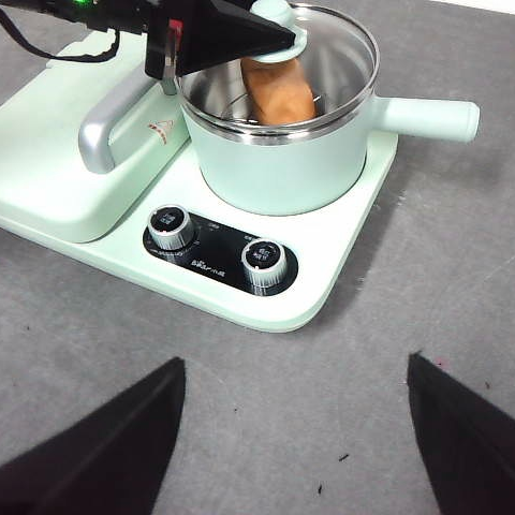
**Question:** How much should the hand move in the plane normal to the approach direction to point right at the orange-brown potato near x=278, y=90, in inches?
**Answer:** left 0.5, up 2.2

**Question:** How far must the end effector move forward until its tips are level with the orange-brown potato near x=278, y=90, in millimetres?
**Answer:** 293

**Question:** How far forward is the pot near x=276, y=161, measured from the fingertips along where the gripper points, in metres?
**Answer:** 0.252

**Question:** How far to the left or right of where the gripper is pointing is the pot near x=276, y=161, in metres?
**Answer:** left 0.014

